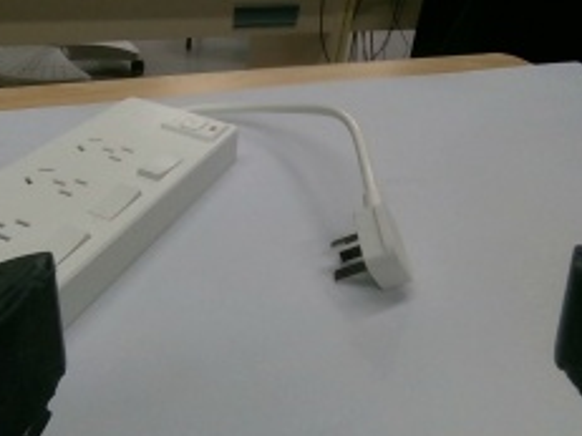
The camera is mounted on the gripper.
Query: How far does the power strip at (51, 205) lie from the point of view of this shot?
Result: 10.4 inches
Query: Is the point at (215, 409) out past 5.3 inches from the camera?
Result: Yep
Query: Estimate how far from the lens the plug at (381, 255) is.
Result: 10.4 inches
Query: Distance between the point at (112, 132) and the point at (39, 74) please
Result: 63.8 inches
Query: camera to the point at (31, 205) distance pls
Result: 10.3 inches
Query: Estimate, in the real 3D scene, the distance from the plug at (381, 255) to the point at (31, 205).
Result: 6.8 inches
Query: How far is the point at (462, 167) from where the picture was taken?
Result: 16.6 inches
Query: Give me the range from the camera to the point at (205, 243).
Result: 11.8 inches
